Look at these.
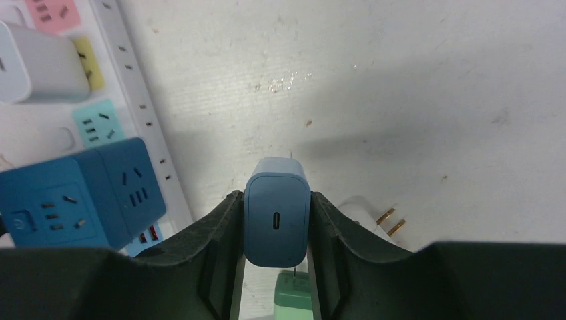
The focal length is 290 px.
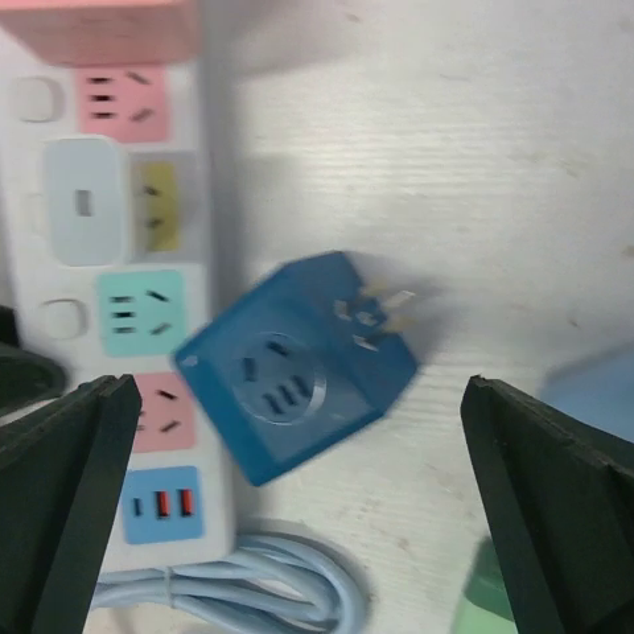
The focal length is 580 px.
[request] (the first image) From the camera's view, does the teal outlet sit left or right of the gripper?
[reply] Left
